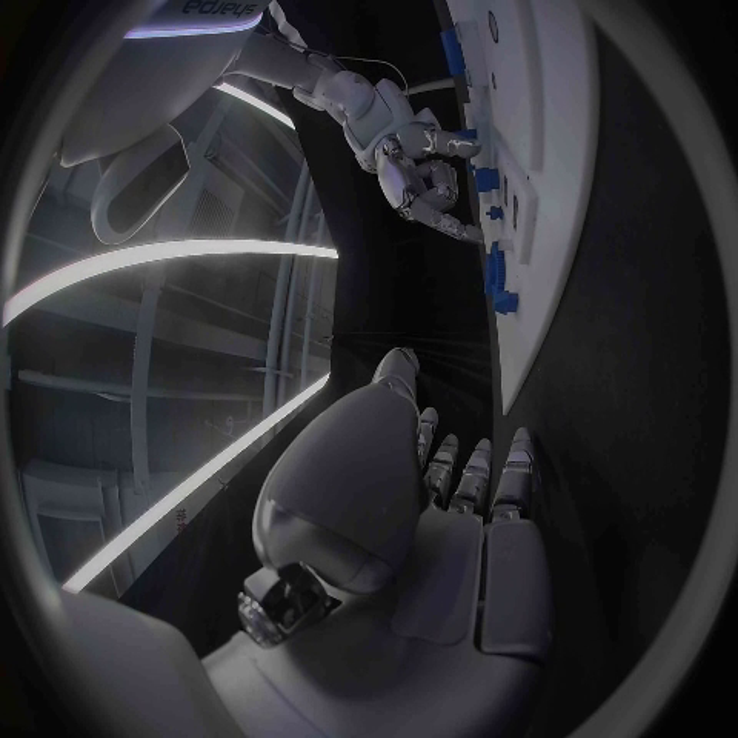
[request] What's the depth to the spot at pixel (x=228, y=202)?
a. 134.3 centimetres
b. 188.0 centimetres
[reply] b.
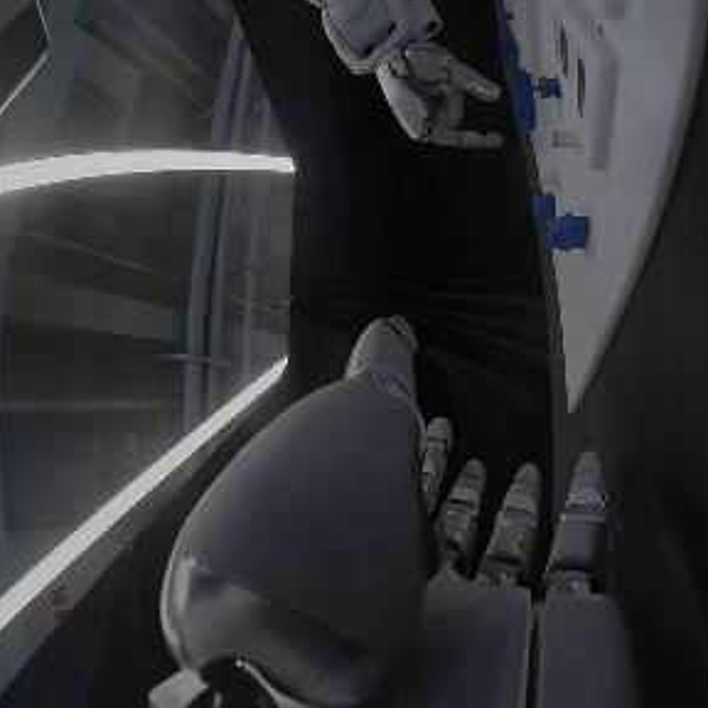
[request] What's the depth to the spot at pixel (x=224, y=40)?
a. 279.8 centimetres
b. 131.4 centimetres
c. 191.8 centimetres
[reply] a.
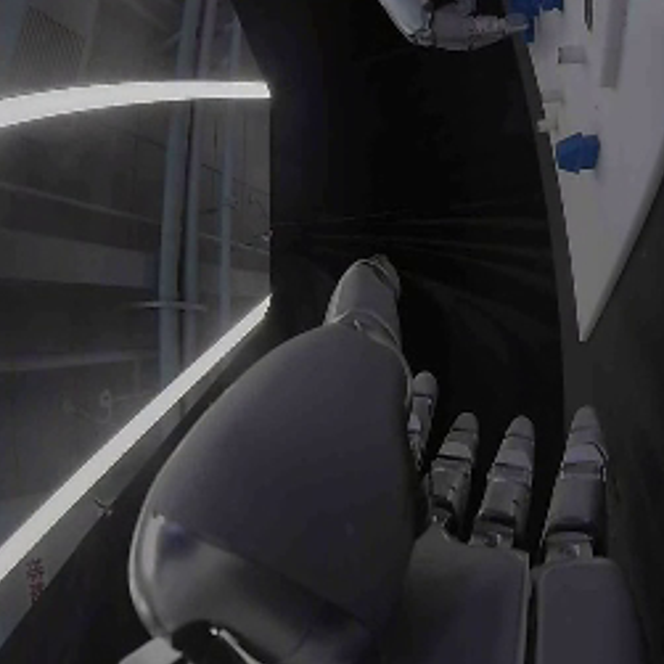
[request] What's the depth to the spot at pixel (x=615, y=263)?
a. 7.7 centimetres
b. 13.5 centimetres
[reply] b.
